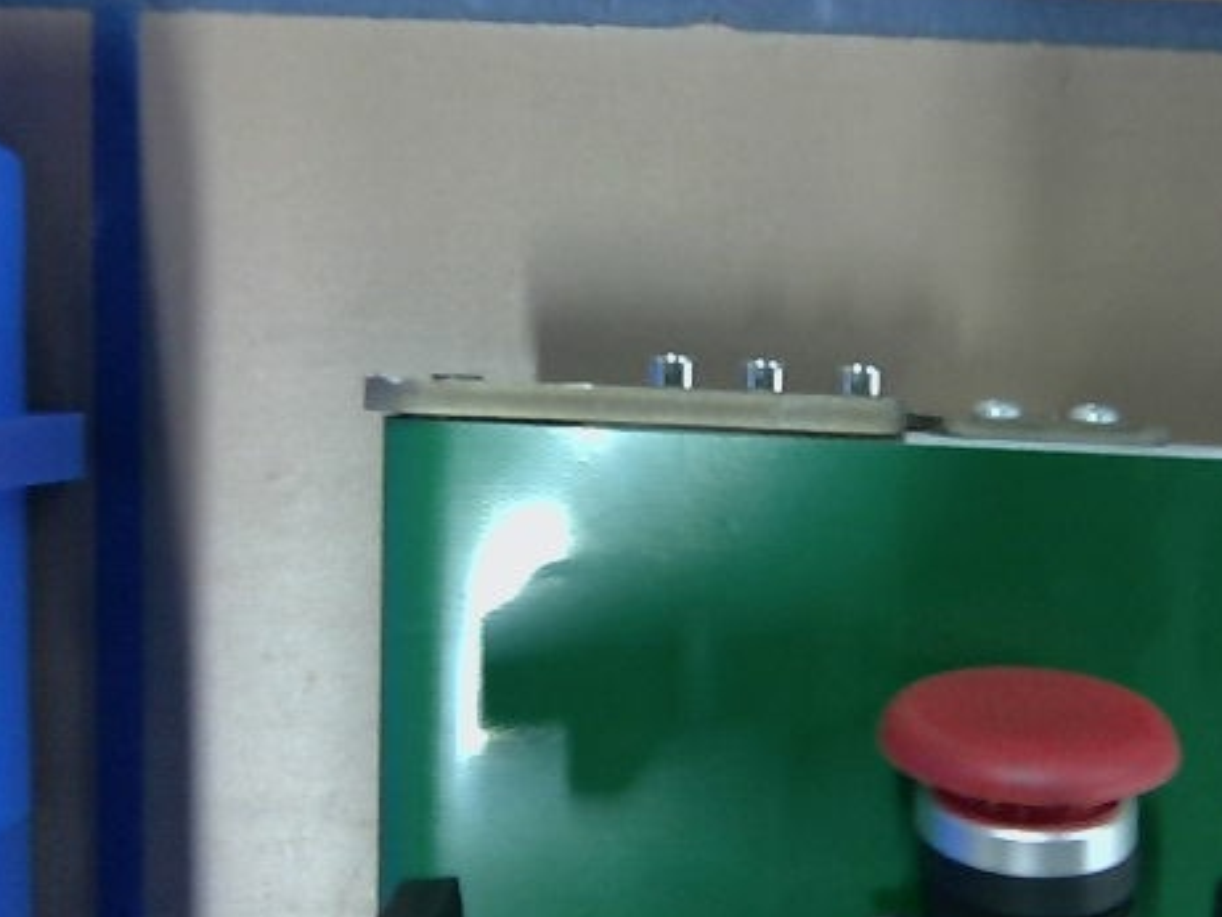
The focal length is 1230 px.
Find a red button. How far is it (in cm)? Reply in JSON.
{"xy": [1069, 743], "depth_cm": 17.6}
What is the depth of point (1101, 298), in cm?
24.8
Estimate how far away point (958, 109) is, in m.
0.25
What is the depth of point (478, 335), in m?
0.25
